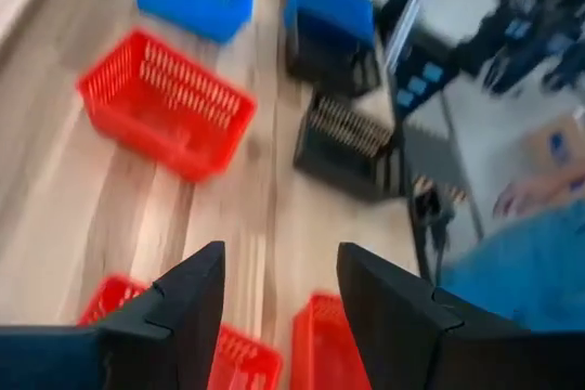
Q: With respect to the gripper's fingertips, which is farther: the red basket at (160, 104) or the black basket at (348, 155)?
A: The black basket.
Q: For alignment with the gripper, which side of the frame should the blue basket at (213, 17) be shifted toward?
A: Right.
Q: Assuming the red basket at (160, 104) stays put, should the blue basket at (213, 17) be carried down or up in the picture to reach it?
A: Down.
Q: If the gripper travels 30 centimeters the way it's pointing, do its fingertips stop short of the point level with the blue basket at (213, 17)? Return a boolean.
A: True
